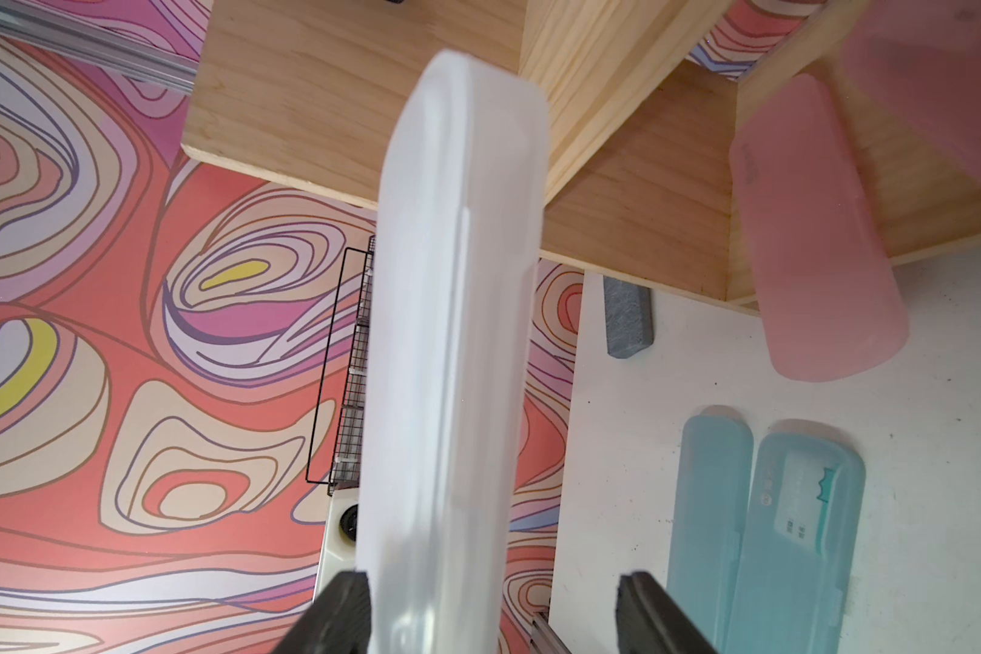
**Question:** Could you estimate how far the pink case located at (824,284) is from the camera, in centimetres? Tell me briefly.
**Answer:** The depth of the pink case located at (824,284) is 27.1 cm.

